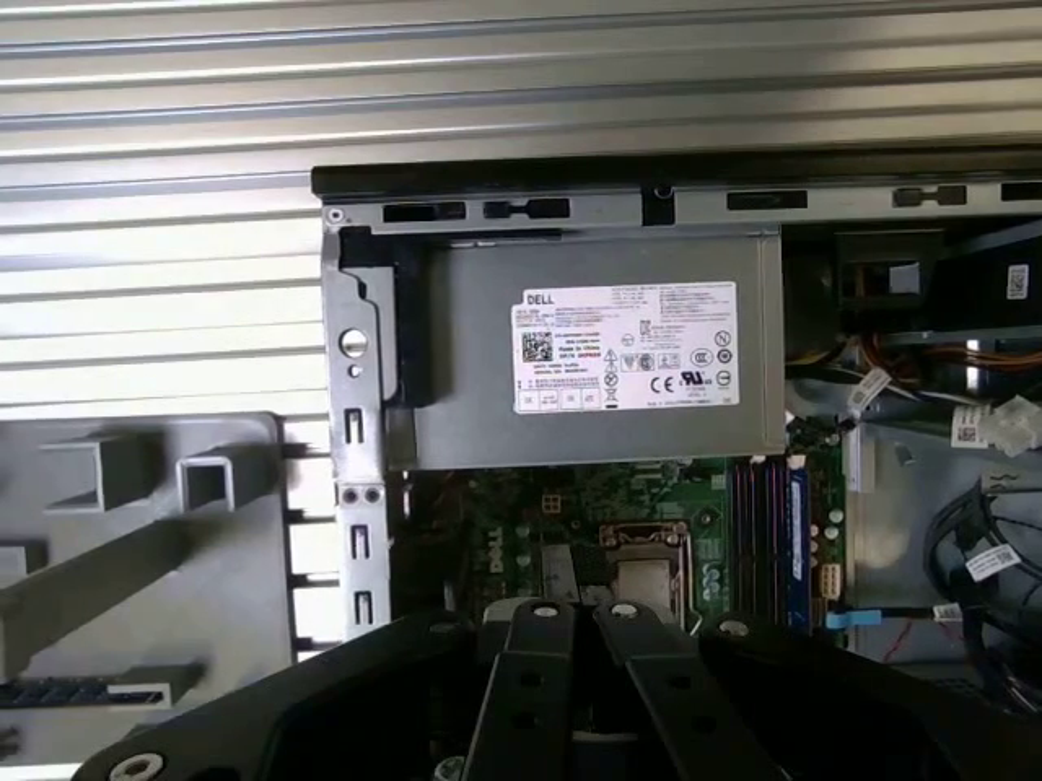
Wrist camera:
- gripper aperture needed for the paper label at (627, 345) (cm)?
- 4.3 cm
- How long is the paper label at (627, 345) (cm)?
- 7.9 cm
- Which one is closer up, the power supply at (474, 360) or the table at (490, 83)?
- the power supply
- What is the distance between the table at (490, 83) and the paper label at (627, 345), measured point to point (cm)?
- 22.0 cm
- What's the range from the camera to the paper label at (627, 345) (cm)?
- 22.3 cm
